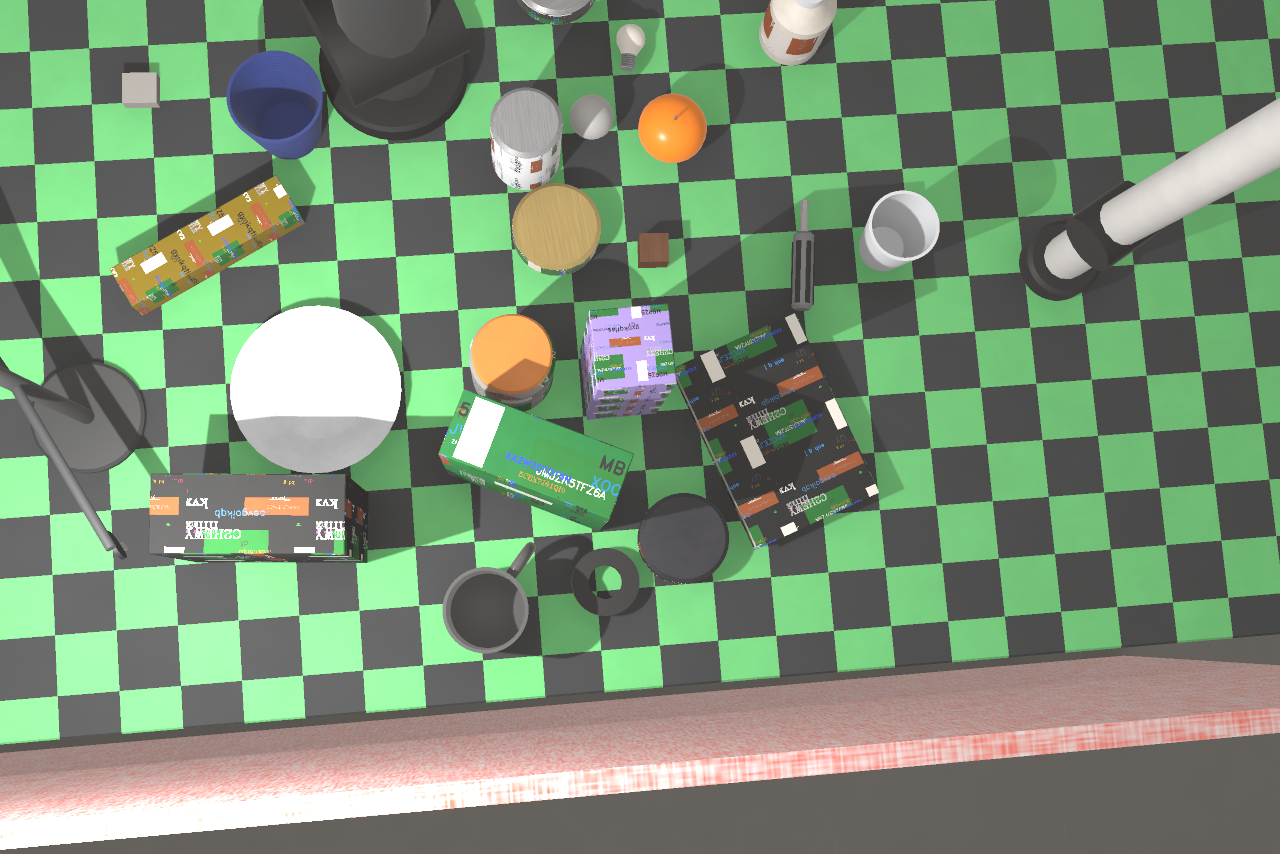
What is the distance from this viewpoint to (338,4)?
4.446ft

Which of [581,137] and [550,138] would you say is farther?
[581,137]

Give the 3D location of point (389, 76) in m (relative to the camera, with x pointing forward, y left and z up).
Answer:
(1.474, 0.222, 0.311)

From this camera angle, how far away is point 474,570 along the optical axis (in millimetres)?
1466

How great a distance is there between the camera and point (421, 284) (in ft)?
5.256

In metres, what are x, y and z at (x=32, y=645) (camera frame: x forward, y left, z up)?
(1.537, 0.563, -0.202)

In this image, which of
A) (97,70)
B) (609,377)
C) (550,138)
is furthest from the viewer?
(97,70)

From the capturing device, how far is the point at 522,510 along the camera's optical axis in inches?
62.38

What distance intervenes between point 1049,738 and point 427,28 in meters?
0.800

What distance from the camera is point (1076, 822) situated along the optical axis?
2.317 metres

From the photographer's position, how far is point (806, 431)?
158.8 centimetres

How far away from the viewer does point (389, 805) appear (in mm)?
1288

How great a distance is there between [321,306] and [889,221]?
555 mm

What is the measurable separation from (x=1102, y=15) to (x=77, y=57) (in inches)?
40.08

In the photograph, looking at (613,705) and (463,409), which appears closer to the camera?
(463,409)

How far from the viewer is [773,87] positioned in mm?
1651

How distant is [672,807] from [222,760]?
2.443ft
